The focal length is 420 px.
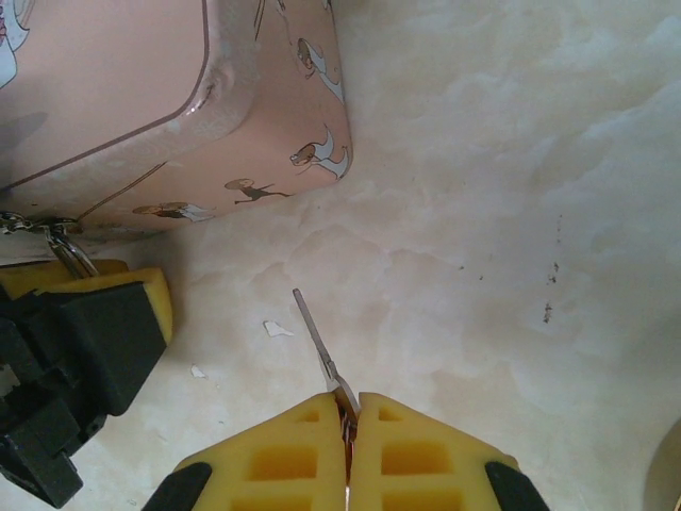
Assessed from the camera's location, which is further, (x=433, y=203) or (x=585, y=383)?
(x=433, y=203)

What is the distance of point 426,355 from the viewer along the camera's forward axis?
16.2 centimetres

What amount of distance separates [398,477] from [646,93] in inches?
5.83

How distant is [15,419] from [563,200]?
0.197 m

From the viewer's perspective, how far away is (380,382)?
0.169 meters

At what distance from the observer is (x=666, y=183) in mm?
133

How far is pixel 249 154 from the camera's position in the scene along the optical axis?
0.132m

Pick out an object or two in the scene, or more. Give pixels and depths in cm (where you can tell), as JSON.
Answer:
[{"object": "key", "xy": [316, 339]}, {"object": "pink tin", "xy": [161, 106], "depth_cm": 10.6}]

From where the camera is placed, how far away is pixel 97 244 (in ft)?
0.748

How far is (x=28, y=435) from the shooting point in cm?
13.5

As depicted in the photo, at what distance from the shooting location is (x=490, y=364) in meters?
0.152

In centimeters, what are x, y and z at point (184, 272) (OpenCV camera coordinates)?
(-8.2, 0.6, 22.0)

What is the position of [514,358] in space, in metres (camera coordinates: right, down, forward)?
(0.062, 0.035, 0.148)

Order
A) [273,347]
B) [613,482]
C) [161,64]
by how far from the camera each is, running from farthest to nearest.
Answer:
1. [273,347]
2. [613,482]
3. [161,64]

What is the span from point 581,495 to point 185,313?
0.186 meters

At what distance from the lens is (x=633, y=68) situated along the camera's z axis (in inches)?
5.46

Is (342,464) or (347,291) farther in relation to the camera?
(347,291)

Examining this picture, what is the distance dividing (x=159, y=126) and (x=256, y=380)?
12.7 centimetres
